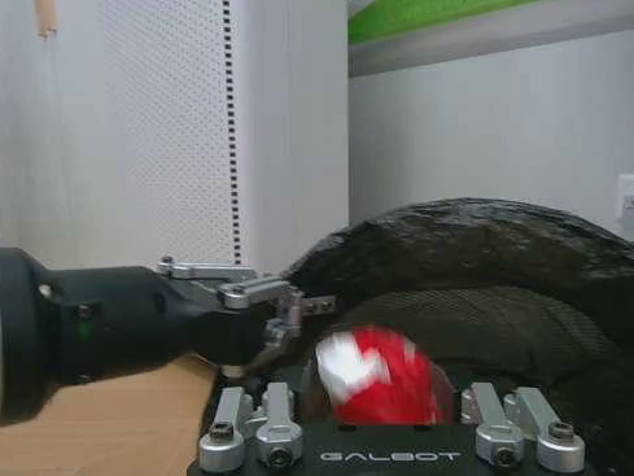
The spot at pixel column 551, row 134 and the spot at pixel column 135, row 213: which of them is farther from the lens?
spot at pixel column 135, row 213
Which one's further back, the spot at pixel column 472, row 91 or the spot at pixel column 235, row 79?
spot at pixel column 472, row 91
How far away does the spot at pixel column 422, row 219 sit from the point where this was shot (m)? Roughly is fine. Leave out the unit.
0.27
Estimate how far from the lens the spot at pixel column 554, row 38 is. [m] Roughly is fine. Leave out the unit.
0.97
Could you estimate how far the spot at pixel column 101, row 191 is from the camera (m)? Roughly is fine. Leave out the unit.
1.46
